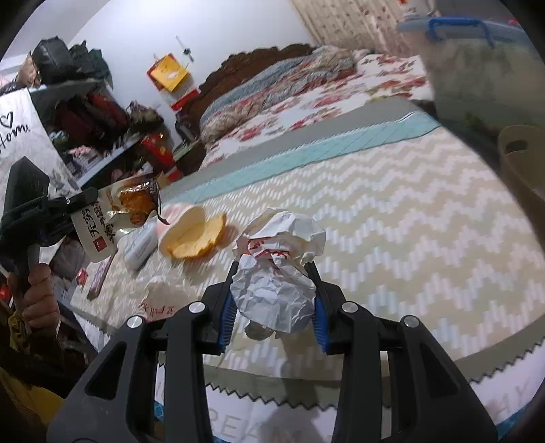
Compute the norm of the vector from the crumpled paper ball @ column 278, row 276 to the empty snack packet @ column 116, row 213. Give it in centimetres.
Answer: roughly 21.4 centimetres
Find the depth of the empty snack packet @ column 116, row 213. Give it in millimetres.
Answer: Approximately 195 millimetres.
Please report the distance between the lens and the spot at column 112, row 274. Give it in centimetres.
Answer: 36.9 centimetres, roughly.
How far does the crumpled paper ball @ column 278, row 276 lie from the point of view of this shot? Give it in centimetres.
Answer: About 9.0 centimetres.
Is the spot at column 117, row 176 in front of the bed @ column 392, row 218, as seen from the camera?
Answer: no
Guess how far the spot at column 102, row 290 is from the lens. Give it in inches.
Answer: Approximately 13.6 inches.
